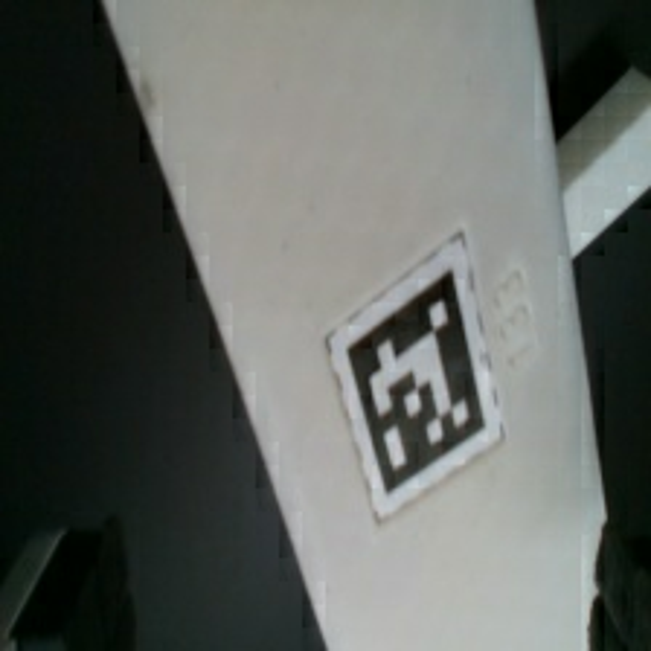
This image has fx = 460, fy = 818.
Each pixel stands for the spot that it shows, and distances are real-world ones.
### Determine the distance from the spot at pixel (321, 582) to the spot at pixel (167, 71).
6.3 centimeters.

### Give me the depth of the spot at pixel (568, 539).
9.5 centimeters.

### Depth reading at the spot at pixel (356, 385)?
8.5 centimeters.

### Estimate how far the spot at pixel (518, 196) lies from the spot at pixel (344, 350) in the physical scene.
3.3 centimeters.

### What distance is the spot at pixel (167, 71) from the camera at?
7.1 centimeters.

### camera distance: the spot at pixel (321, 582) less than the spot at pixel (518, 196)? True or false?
False.

